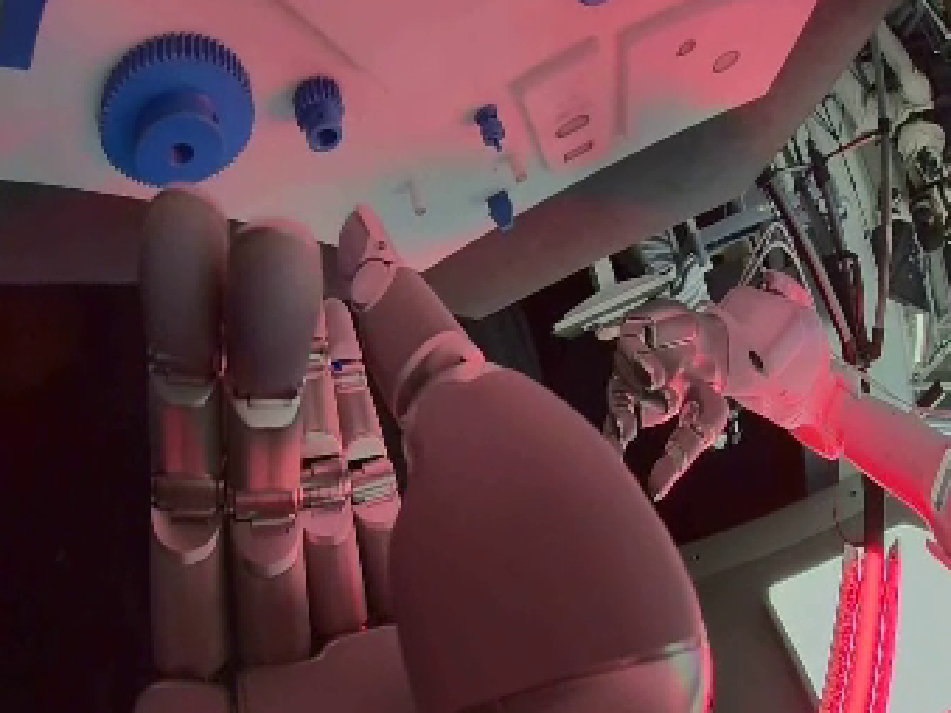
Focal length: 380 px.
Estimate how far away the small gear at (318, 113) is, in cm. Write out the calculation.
Actual size: about 2.6 cm
Opposite edges: (318, 77), (318, 150)
Size in the image = 150 - 77 = 73 px
Depth = focal length * actual size / size in the image = 380 * 2.6 / 73 = 13.5 cm
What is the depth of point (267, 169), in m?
0.172
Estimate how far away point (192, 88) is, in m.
0.098
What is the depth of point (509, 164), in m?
0.253
